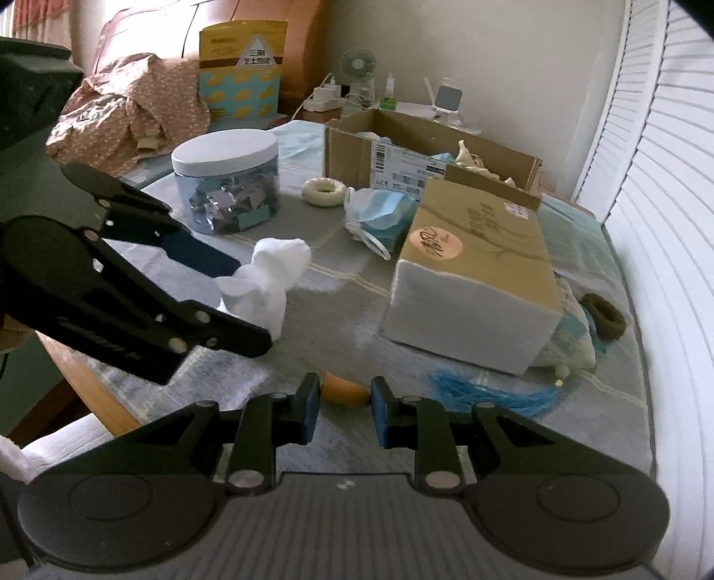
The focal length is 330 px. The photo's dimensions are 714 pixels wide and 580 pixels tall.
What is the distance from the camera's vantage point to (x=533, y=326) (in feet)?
0.527

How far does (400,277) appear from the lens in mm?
172

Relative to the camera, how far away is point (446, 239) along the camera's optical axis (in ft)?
0.592

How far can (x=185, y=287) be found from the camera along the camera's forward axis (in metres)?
0.228

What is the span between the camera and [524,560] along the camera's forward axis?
33mm

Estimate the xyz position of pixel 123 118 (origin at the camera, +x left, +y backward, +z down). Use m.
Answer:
(0.557, -0.602, -0.472)

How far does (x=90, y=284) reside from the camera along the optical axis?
9.0cm

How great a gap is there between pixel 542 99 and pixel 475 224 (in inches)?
35.45

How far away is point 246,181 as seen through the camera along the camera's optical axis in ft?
0.842

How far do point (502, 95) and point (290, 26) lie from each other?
2.187ft

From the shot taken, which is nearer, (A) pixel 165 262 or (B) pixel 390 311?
(B) pixel 390 311

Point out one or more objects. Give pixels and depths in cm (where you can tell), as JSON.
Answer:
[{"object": "tissue pack", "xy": [478, 286], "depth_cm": 15.9}, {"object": "blue tassel", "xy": [491, 393], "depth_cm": 17.4}, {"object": "white rolled sock", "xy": [268, 281]}]

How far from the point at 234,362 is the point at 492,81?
3.391ft

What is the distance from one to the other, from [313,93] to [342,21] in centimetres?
33.4

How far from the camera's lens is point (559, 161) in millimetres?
793

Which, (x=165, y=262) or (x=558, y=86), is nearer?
(x=165, y=262)

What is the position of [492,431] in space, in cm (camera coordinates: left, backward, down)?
(-3.6, -7.2, 3.1)

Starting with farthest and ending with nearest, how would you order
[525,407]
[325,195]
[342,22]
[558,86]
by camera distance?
[342,22], [558,86], [325,195], [525,407]
